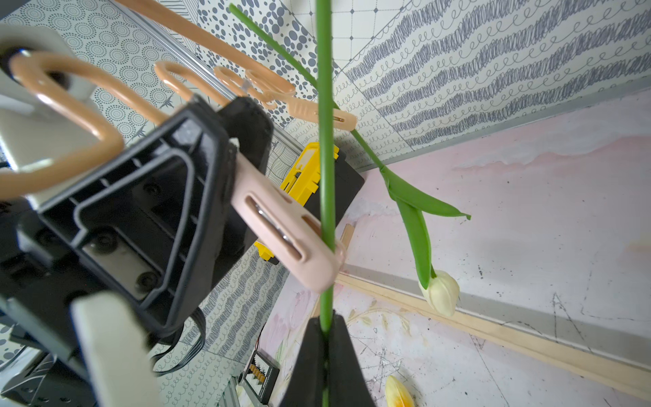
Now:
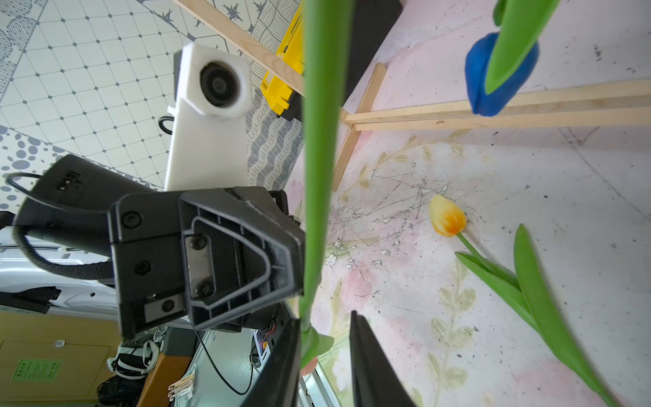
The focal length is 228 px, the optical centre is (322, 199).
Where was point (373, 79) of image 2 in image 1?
[344, 237]
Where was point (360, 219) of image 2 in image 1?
hidden
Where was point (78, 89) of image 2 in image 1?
hidden
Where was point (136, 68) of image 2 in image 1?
hidden
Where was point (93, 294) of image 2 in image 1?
out of view
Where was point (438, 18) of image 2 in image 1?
[387, 199]
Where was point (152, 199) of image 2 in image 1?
moved
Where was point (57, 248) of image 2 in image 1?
out of view
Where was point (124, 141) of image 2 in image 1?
hidden
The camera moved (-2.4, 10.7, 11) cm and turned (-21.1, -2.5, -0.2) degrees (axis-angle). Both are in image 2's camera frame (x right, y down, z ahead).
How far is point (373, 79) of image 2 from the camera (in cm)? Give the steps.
Match in image 1: (344, 237)
Lens distortion: small, but non-square pixels can throw off triangulation
Depth by eye ≈ 47.9 cm
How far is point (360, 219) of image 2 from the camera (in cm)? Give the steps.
Match in image 1: hidden, so can't triangulate
Depth by eye ≈ 39.1 cm
